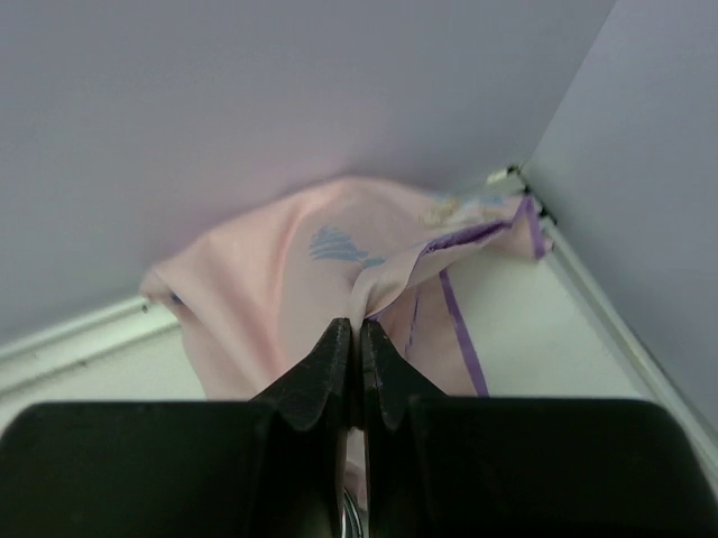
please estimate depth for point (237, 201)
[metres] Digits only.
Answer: 0.313
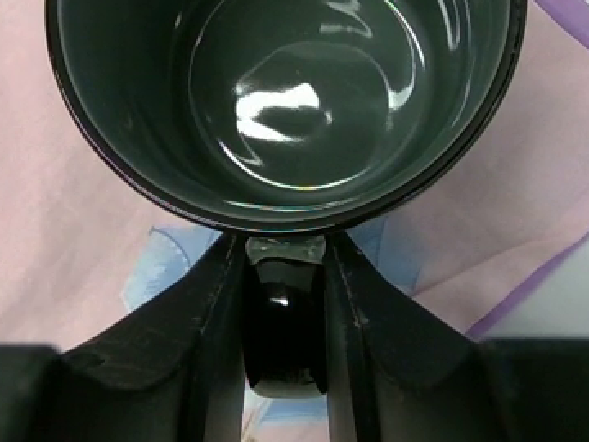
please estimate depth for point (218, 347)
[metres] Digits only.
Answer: 0.102
